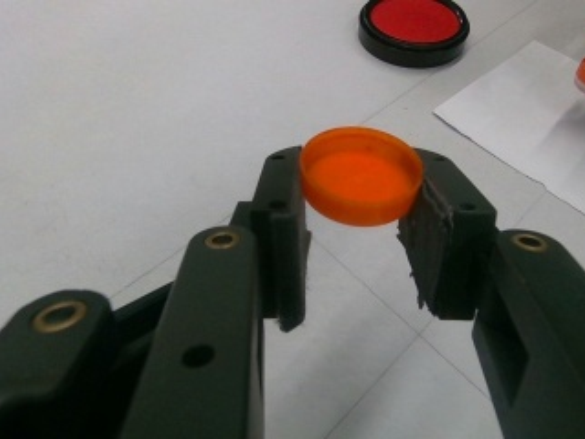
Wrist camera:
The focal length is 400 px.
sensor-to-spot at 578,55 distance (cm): 24
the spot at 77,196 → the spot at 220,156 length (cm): 7
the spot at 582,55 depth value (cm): 24
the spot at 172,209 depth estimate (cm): 18
